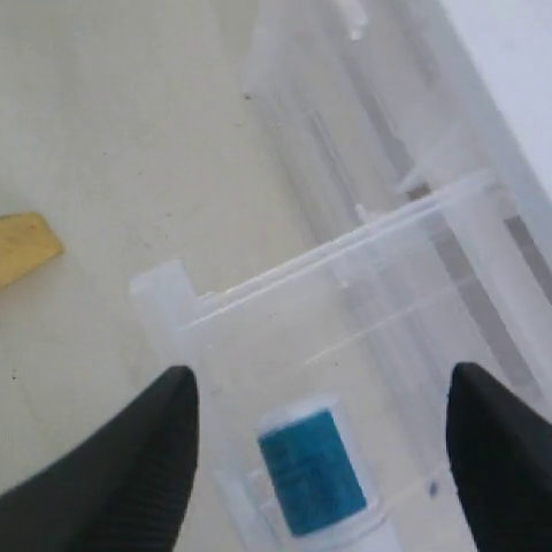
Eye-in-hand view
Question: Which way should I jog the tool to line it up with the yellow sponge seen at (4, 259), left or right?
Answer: Left.

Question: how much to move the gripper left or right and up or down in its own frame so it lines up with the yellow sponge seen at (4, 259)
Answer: Left: 198 mm, down: 55 mm.

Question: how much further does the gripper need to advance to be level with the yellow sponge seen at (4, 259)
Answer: About 231 mm.

